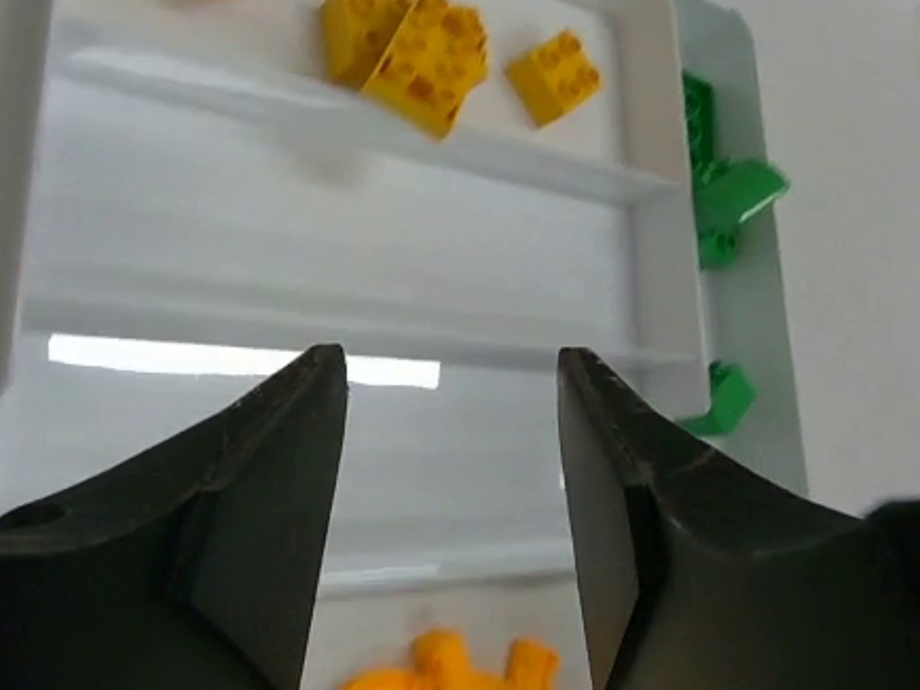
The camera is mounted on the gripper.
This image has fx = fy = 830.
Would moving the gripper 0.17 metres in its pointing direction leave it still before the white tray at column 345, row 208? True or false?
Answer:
false
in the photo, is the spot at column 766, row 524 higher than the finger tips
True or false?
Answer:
False.
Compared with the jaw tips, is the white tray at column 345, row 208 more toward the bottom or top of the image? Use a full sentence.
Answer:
The white tray at column 345, row 208 is nearer the top of the image than the jaw tips.
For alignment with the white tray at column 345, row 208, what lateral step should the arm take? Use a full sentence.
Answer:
Taken left-right from the claw, the white tray at column 345, row 208 is located 0.049 metres to the left.
